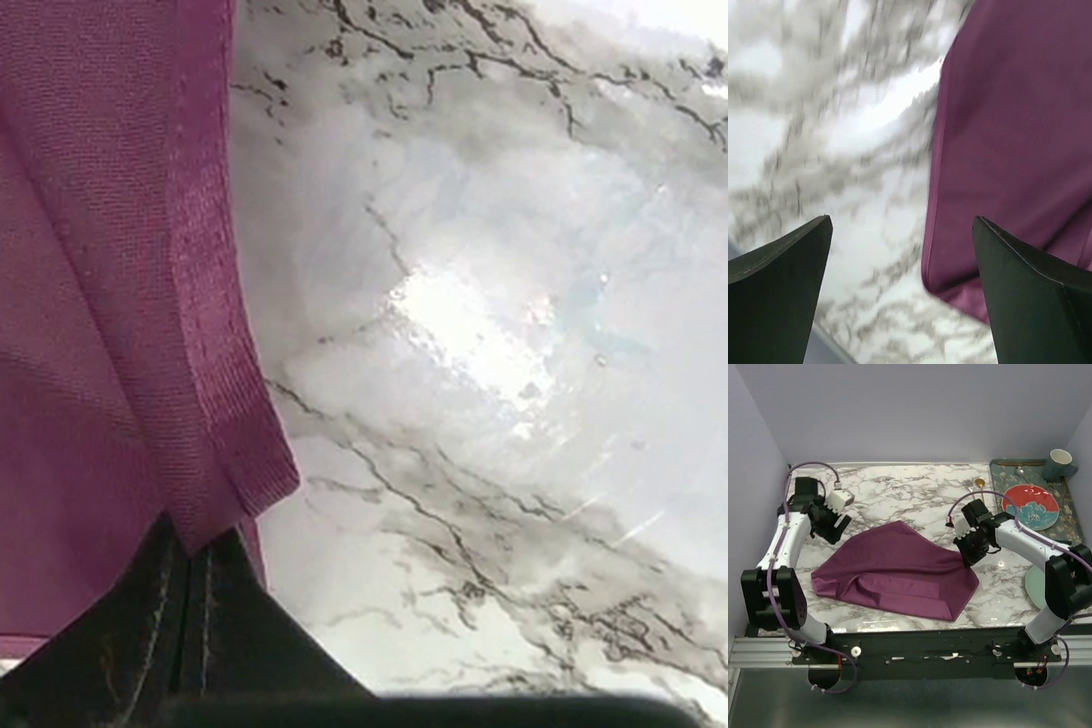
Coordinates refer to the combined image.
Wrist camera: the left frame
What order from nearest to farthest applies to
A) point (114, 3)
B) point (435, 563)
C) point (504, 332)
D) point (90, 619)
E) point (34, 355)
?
point (90, 619)
point (114, 3)
point (34, 355)
point (504, 332)
point (435, 563)

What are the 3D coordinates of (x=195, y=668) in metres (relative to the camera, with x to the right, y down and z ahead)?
(-0.016, 0.028, 0.084)

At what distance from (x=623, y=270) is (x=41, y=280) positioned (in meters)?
0.100

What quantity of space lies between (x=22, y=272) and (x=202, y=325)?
3.7 centimetres

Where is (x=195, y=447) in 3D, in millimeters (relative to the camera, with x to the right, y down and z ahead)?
(-24, 12, 130)

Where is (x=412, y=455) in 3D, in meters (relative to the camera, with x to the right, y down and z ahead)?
(0.009, 0.019, 0.192)

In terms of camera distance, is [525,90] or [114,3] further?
[525,90]

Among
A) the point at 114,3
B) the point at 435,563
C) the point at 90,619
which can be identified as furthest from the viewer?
the point at 435,563

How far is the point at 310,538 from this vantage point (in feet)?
0.669

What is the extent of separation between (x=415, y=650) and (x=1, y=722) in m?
0.191

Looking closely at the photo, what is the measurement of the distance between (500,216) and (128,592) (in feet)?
0.314

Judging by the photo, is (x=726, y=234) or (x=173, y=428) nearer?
(x=173, y=428)

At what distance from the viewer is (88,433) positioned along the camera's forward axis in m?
0.160

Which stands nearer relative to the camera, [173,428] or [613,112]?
[173,428]

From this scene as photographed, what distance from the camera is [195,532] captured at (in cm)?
12.8

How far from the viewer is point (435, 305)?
6.91 inches

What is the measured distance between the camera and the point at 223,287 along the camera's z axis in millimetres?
129

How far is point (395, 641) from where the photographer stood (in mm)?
218

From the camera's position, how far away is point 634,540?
0.659 feet

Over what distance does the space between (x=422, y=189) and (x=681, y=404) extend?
66 millimetres

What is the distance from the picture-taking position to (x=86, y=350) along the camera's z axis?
15.0 cm

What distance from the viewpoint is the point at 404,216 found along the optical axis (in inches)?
6.59
